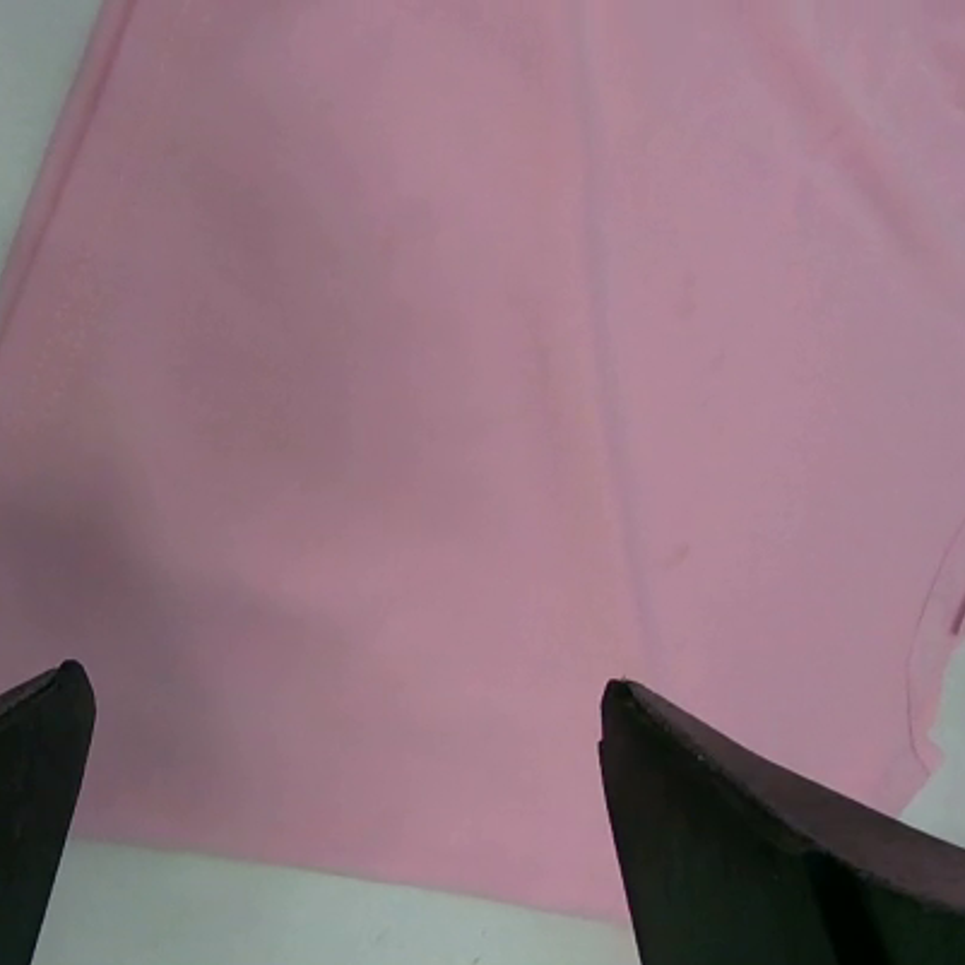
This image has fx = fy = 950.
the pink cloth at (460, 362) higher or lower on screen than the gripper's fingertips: higher
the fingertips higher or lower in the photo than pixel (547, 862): higher
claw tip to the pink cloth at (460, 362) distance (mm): 187
